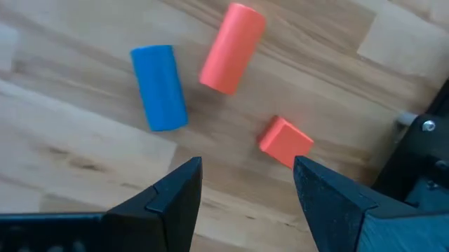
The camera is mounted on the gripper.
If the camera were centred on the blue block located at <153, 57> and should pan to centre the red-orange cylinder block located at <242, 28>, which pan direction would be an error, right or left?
Left.
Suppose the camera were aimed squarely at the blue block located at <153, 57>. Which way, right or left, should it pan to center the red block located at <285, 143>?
Right.
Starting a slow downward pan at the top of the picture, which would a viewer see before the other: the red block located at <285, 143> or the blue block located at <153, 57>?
The blue block.
